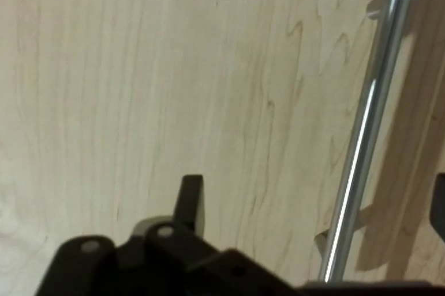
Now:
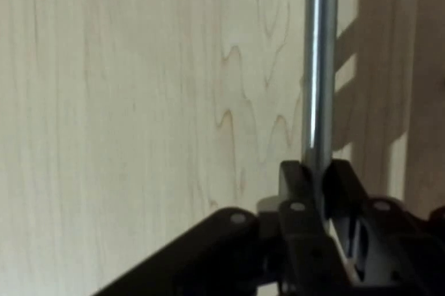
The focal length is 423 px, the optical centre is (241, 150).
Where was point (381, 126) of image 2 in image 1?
[439, 74]
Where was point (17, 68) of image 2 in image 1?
out of view
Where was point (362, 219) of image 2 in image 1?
on the gripper
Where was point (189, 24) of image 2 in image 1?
out of view
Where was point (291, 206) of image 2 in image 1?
on the gripper
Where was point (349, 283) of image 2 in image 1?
on the gripper
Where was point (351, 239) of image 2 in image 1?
on the gripper
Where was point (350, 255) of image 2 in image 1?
on the gripper
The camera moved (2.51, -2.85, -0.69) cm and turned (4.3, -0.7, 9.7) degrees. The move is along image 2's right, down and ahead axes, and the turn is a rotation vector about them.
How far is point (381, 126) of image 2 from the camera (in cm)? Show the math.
Same point in image 1: (439, 74)
Lens distortion: small
With the camera's turn undone = (439, 74) rotated by (-4.3, 0.7, -9.7) degrees = (430, 74)
Shift in y = 74 − 126 = -52 px
Pixels from centre = 74 − 150 = -76 px
Depth = (focal length × move down − pixels from centre × move ahead) / shift = (423 × (-2.85) − (-76) × (-0.69)) / (-52) = (-1205.55 − 52.44) / (-52) = -1257.99 / (-52) = 24.2 cm
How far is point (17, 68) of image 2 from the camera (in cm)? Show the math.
Same point in image 1: out of view, so can't triangulate
Depth ≈ 21.4 cm
